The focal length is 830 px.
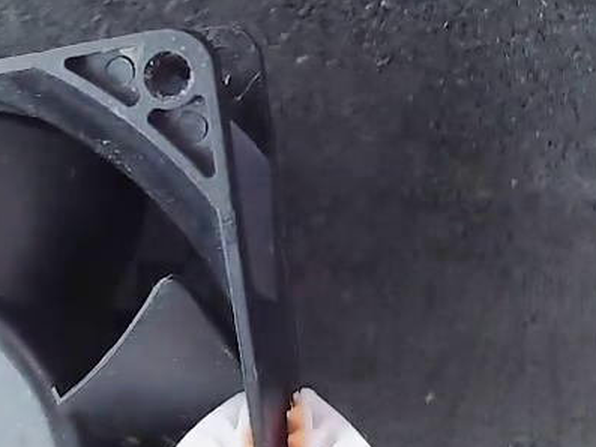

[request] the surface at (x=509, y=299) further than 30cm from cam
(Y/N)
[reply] N
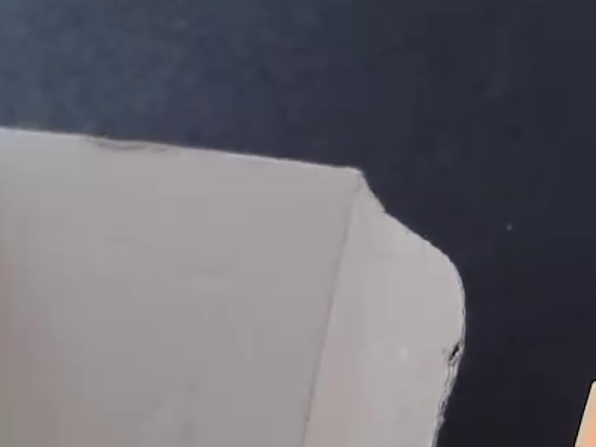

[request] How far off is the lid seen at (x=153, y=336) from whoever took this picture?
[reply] 24.9cm
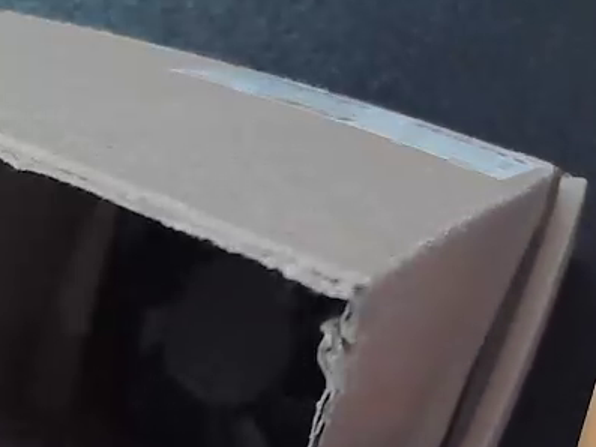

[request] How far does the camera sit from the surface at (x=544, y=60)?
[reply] 27.0cm
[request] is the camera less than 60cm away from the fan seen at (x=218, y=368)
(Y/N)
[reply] Y
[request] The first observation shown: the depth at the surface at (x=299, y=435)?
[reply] 13.0cm
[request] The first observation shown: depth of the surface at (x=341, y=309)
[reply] 14.3cm
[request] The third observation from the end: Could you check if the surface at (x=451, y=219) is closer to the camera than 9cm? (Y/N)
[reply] N
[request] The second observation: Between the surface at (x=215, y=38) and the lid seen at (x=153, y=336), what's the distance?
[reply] 22.5cm
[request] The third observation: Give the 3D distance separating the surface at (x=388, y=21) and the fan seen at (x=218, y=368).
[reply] 13.6cm
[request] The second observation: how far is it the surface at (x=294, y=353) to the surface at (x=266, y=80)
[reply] 20.7cm
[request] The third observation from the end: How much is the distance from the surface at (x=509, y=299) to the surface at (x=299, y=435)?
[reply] 4.3cm
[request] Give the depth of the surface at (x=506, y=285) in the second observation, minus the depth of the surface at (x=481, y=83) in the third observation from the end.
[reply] 21.0cm
